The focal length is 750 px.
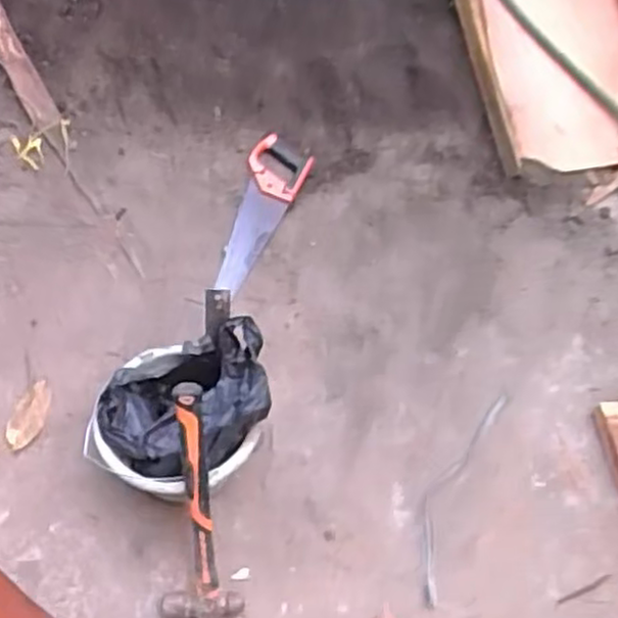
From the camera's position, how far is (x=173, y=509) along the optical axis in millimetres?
1179

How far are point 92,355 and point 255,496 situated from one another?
405 mm

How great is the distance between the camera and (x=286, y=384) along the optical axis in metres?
1.325

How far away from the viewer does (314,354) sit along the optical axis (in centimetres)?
136.3

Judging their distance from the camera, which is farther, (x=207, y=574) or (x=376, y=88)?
(x=376, y=88)

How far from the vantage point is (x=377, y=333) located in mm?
1388

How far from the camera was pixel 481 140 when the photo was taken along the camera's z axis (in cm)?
160.3

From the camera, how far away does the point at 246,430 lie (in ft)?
3.523

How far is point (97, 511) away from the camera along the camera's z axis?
1167 mm

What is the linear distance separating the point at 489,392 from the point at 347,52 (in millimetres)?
812

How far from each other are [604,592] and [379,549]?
1.126 feet

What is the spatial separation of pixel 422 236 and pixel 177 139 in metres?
0.558

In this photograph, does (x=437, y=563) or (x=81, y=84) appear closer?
(x=437, y=563)

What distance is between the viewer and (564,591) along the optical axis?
1147mm

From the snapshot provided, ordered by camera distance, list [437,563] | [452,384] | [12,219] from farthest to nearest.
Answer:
[12,219], [452,384], [437,563]

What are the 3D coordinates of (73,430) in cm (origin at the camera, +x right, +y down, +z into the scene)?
(-40.0, 20.6, 124.2)

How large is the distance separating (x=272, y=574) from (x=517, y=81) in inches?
44.24

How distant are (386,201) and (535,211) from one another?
29.8 centimetres

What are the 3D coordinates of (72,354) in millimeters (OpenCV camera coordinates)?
(-434, 84, 1348)

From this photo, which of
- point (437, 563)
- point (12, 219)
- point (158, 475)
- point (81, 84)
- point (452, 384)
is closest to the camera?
point (158, 475)

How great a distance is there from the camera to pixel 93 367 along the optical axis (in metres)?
1.325

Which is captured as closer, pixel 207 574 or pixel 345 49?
pixel 207 574

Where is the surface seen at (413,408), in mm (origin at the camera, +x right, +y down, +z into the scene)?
(180, 174, 1314)
